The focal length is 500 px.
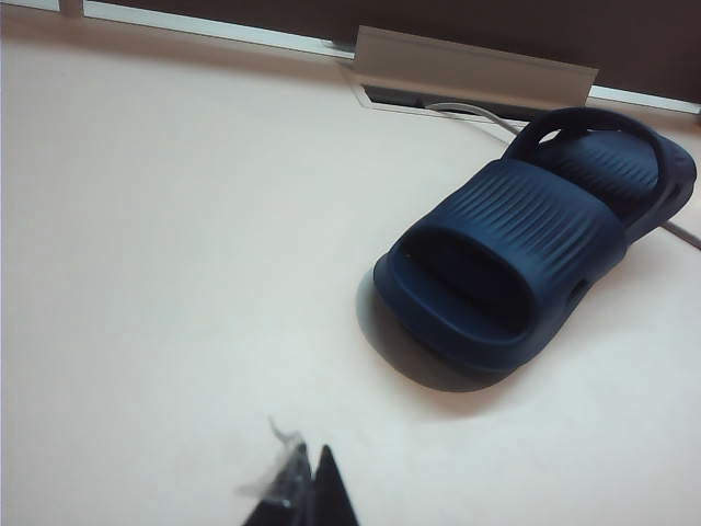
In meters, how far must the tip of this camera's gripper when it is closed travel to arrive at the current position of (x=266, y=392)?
0.15

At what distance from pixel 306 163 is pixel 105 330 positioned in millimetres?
225

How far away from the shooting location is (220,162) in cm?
39.0

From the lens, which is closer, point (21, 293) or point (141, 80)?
point (21, 293)

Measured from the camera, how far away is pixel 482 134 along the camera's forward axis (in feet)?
1.87

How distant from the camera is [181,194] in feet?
1.14

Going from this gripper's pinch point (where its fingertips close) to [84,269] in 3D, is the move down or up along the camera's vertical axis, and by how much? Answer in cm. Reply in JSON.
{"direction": "up", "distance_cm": 3.5}

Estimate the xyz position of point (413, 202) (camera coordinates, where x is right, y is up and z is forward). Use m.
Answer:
(0.045, 0.052, 0.413)

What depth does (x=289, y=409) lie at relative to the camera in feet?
0.77

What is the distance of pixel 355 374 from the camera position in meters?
0.26

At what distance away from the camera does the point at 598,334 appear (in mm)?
334

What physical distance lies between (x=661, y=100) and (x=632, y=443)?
2.445 ft

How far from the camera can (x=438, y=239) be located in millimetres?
299

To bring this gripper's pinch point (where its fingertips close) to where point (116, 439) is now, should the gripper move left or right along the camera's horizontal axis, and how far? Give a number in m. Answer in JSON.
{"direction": "left", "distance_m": 0.091}

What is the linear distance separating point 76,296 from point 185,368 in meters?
0.07

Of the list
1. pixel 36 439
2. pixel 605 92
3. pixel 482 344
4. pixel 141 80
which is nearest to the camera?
pixel 36 439

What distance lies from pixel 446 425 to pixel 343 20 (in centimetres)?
53.1

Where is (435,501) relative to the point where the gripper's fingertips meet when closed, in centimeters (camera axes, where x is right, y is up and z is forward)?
(4.2, -6.5, 12.2)

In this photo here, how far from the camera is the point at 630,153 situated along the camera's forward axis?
1.329 feet

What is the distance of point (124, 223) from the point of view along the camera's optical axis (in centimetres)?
31.0

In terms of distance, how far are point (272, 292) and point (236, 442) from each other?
0.321 feet

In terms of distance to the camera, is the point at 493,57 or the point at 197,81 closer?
the point at 197,81

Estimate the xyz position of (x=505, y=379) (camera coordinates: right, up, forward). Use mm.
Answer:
(83, -65, 282)

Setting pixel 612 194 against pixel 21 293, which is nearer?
pixel 21 293

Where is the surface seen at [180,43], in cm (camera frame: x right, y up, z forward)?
(-20.4, 25.1, 56.7)

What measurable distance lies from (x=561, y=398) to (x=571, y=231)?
0.315ft

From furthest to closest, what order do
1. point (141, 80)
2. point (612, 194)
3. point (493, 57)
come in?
point (493, 57), point (141, 80), point (612, 194)
